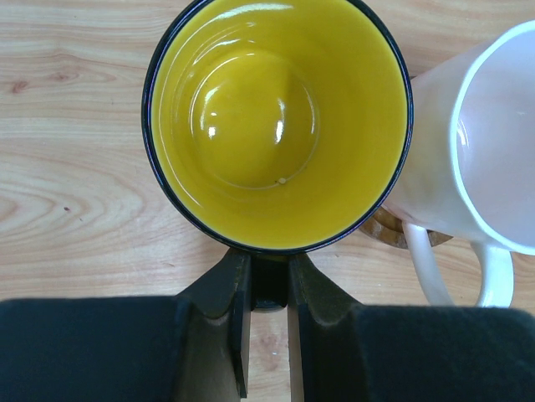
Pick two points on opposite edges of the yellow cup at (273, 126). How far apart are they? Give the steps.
True span ~ 8.4 cm
Endpoints: (143, 126), (410, 126)
Span in pixels = 410 - 143 = 267 px
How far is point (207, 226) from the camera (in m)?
0.10
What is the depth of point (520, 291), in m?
0.24
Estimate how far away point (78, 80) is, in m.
0.18
